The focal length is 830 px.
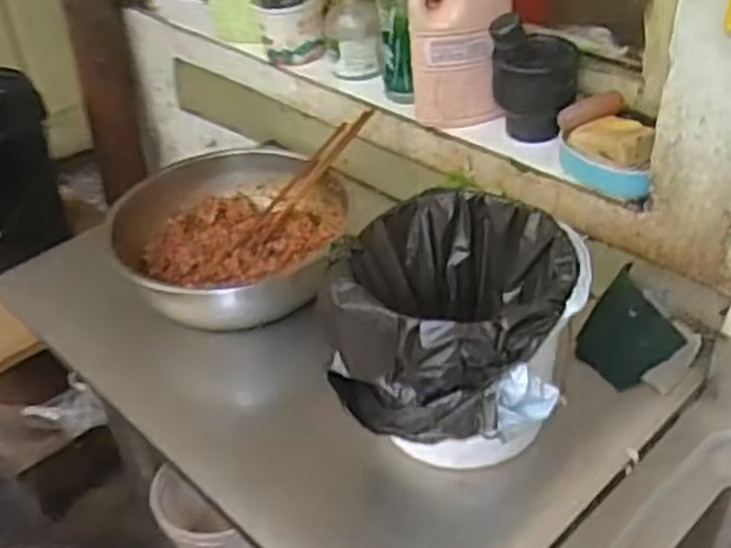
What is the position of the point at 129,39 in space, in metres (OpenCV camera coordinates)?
(-0.449, -0.447, 1.590)

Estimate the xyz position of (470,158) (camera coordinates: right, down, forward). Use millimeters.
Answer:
(136, -149, 1073)

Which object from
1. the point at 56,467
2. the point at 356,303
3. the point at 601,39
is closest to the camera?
the point at 356,303

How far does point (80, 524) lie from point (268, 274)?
3.278 feet

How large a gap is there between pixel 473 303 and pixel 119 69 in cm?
102.0

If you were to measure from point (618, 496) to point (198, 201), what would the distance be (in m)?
0.671

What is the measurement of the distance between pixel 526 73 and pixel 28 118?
946mm

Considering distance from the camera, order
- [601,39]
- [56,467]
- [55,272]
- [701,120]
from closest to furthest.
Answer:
1. [701,120]
2. [601,39]
3. [55,272]
4. [56,467]

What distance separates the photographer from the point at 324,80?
1258mm

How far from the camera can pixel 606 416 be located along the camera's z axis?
886 mm

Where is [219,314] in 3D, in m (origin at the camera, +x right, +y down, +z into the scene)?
(-0.176, 0.049, 1.004)

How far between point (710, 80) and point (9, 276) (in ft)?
3.022

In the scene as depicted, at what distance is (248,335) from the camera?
1021 millimetres

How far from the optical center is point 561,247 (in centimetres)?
77.3

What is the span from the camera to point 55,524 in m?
1.731

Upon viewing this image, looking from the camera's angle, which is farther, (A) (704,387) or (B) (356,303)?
(A) (704,387)

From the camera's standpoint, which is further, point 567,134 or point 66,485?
point 66,485

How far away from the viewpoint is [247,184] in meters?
1.174

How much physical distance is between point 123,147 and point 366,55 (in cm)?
68.8

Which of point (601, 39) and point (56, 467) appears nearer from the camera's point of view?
point (601, 39)

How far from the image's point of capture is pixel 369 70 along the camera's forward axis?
119.8cm

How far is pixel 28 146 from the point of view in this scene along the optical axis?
1518mm

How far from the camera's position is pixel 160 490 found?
53.66 inches
